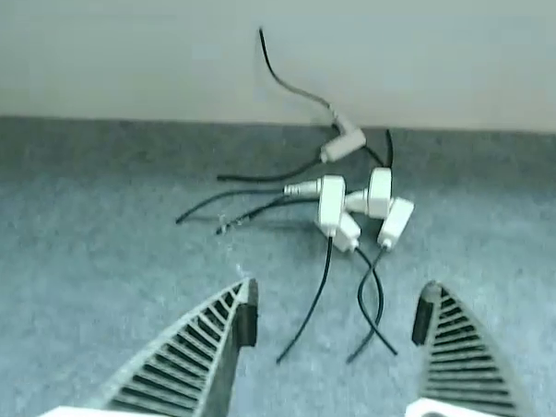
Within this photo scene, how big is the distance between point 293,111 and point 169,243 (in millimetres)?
227

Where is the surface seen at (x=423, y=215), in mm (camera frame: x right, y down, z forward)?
(160, 8, 452)

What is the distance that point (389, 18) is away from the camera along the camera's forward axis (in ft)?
1.377

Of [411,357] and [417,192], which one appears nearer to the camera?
[411,357]

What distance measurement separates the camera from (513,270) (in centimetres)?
41.1

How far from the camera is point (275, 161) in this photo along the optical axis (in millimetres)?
505

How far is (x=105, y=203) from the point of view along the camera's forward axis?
0.471 m

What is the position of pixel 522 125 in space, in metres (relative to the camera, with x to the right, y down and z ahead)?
(0.308, -0.104, 0.517)

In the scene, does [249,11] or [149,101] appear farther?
[149,101]

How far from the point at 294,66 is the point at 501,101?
0.249 meters

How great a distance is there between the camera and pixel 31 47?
487mm

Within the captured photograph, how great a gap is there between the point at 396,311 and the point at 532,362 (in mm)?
123

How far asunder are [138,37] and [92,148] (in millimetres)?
149

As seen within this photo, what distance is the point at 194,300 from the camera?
401 mm

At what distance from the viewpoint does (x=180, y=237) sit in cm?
44.3

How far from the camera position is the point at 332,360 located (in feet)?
1.201

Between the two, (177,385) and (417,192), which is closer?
(177,385)
